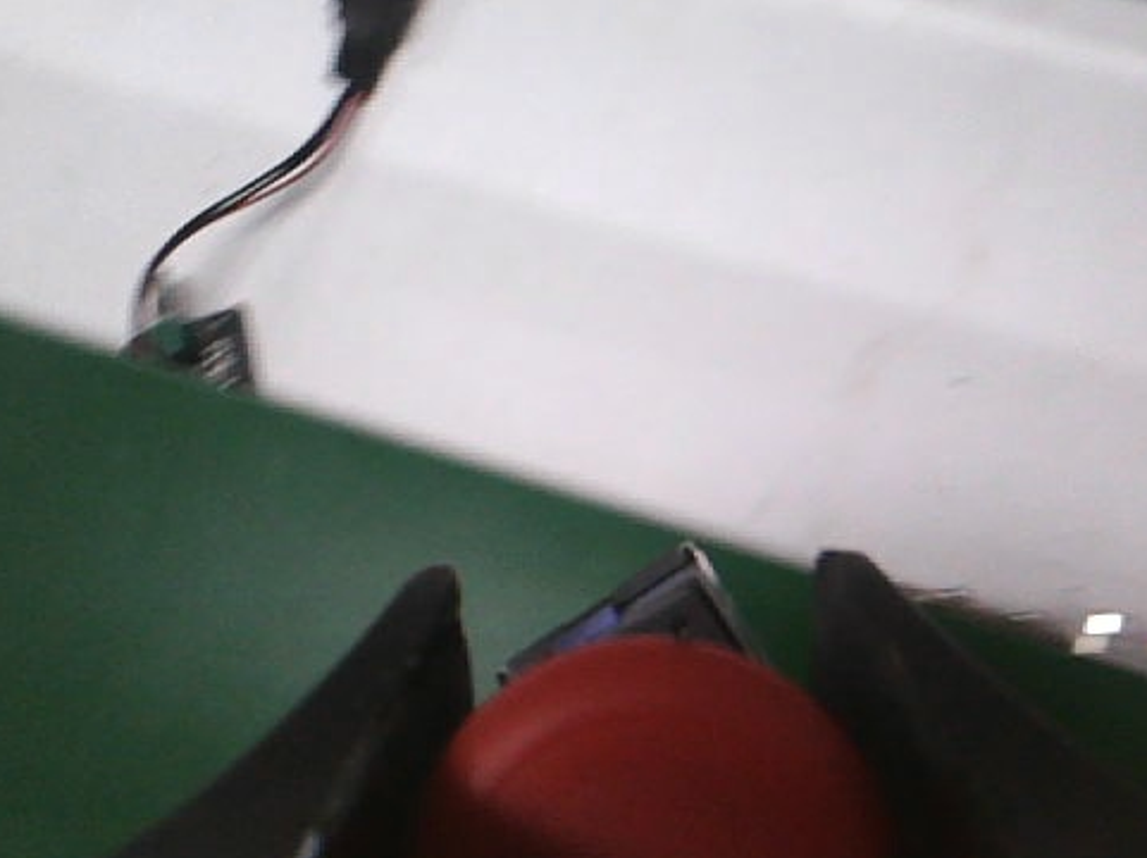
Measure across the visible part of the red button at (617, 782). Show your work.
Real size ≈ 3.2 cm
Endpoints: (437, 782), (869, 782)
Size in pixels = 869 − 437 = 432 px
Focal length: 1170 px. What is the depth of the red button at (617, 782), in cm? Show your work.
Depth = focal length × real size ÷ size in pixels = 1170 × 3.2 ÷ 432 = 8.7 cm
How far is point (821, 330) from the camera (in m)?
0.320
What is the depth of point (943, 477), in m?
0.307
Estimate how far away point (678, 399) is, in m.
0.320
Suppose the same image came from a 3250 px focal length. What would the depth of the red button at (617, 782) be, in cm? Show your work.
Depth = focal length × real size ÷ size in pixels = 3250 × 3.2 ÷ 432 = 24.1 cm
